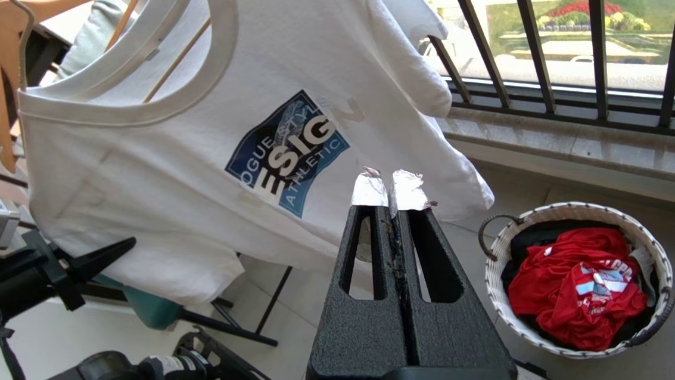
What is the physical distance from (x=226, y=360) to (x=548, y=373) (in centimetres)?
93.6

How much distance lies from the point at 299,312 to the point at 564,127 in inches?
47.11

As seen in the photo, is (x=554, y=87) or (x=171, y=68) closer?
(x=171, y=68)

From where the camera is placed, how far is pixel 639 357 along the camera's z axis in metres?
0.972

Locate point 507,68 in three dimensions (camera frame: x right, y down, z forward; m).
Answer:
(0.472, -0.337, 1.049)

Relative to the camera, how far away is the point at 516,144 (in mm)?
1127

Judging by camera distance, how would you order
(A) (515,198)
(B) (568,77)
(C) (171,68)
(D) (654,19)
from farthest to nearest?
(A) (515,198)
(B) (568,77)
(D) (654,19)
(C) (171,68)

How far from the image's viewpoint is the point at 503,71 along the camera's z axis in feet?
3.495

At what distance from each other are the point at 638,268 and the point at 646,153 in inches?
11.77

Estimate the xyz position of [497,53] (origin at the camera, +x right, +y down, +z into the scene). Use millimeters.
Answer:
(418, -355, 990)

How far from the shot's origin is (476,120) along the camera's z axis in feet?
4.058

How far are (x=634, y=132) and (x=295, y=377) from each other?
4.588 ft

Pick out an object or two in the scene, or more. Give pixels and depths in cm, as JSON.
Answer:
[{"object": "laundry basket", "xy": [578, 279], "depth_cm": 80.1}]

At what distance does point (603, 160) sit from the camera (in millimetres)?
975

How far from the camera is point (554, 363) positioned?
3.526 ft

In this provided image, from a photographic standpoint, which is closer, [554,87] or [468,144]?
[554,87]

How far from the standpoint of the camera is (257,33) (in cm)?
41.6

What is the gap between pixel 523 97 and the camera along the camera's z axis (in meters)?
1.091
